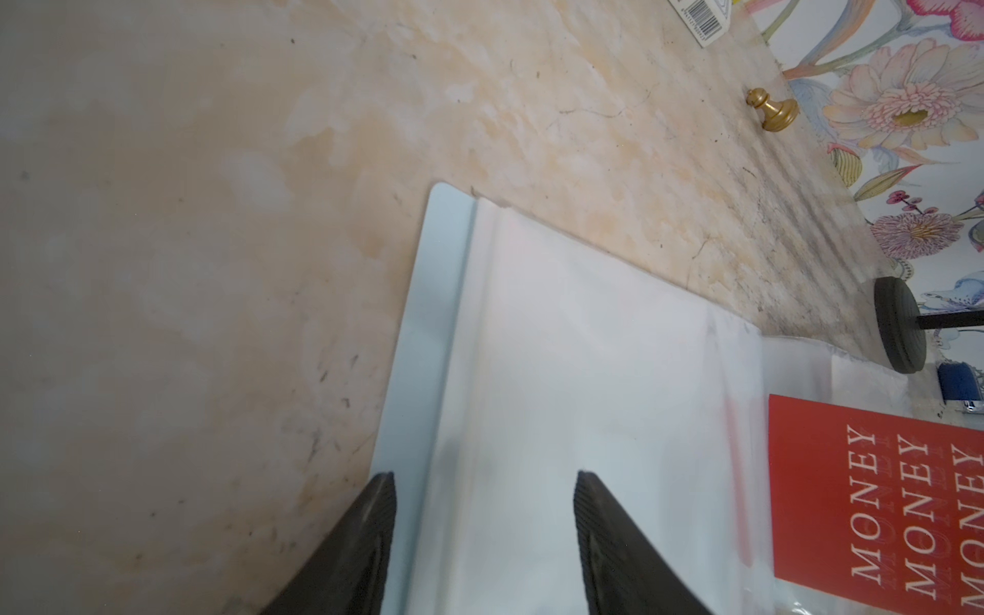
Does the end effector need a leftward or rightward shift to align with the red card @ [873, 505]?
Right.
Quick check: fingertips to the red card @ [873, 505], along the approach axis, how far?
5.0cm.
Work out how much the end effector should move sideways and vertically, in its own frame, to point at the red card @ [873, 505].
Right by 19.8cm, down by 8.0cm.
